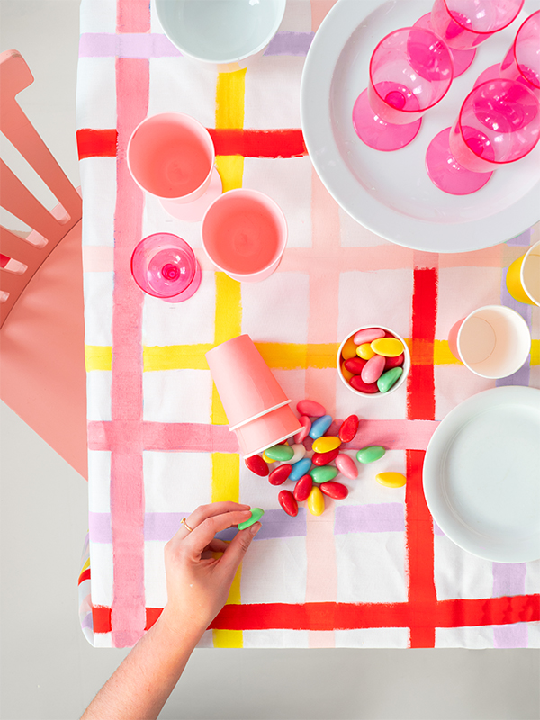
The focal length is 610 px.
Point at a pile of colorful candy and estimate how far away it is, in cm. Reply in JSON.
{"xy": [312, 466], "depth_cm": 65.3}
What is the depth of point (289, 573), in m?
0.65
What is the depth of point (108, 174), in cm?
64.4
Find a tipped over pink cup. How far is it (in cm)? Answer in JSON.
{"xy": [250, 395], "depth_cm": 59.8}
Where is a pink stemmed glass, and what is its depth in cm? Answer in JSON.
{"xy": [401, 87], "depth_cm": 50.1}
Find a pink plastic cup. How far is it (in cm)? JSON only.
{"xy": [175, 164], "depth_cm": 62.1}
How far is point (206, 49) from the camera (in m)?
0.62
